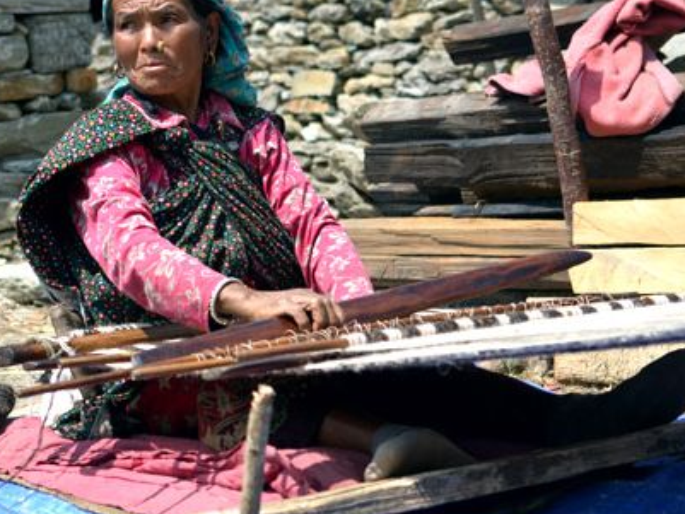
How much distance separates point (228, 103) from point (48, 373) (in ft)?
2.98

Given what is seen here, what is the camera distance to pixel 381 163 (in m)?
6.68

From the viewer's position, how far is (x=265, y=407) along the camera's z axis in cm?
260

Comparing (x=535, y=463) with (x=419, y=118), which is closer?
(x=535, y=463)

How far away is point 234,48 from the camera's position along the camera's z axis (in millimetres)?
3933

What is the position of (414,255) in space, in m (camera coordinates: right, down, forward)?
(0.30, -0.01, 6.25)

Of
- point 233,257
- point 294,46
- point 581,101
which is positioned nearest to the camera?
point 233,257

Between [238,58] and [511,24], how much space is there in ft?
8.98

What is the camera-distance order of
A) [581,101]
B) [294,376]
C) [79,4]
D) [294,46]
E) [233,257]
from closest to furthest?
[294,376]
[233,257]
[581,101]
[79,4]
[294,46]

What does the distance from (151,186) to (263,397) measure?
1.23 m

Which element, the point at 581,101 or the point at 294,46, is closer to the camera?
the point at 581,101

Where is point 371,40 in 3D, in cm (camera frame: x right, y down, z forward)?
(23, -171, 1161)

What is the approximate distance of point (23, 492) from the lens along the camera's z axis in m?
3.44

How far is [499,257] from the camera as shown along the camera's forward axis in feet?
19.7

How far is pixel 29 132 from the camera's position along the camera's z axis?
9100 mm

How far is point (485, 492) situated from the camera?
9.95ft

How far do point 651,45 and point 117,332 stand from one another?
10.4 feet

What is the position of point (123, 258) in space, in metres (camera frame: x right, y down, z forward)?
(-0.50, 0.00, 3.38)

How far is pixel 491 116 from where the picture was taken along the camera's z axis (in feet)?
20.5

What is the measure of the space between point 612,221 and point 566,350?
3.23 meters

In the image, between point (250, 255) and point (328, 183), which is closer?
point (250, 255)

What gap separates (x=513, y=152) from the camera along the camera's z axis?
610cm

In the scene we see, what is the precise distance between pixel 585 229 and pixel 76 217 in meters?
2.56
